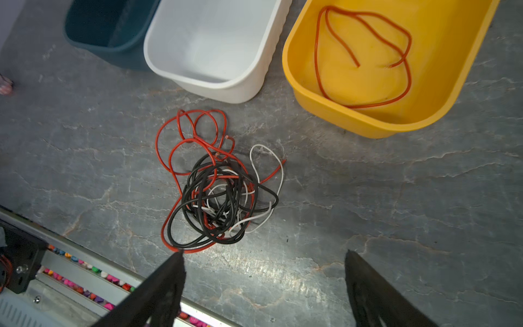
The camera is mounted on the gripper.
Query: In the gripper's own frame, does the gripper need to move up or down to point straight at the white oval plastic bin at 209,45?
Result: up
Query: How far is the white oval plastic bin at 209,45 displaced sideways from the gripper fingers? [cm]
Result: left: 8.4
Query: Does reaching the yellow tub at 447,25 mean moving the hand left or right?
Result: right
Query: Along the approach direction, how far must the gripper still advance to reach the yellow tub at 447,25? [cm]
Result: 20.2
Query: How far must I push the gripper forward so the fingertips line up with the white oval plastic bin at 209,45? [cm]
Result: 27.9
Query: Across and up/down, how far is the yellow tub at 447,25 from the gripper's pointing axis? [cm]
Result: right: 22.6, then up: 12.2
